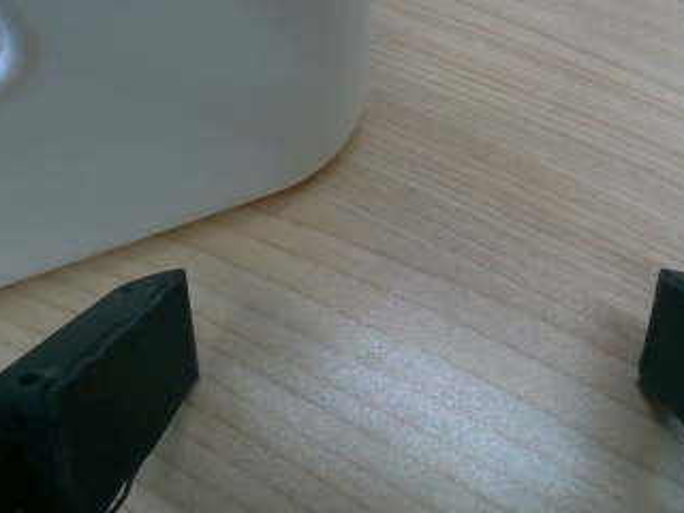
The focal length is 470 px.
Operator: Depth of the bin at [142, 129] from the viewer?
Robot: About 0.091 metres.
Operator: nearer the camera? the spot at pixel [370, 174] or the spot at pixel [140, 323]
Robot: The spot at pixel [140, 323].
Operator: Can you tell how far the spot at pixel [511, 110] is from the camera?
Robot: About 0.125 metres.
